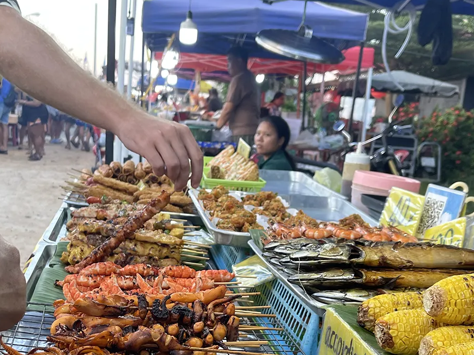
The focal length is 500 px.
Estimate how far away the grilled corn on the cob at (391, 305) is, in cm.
170.1
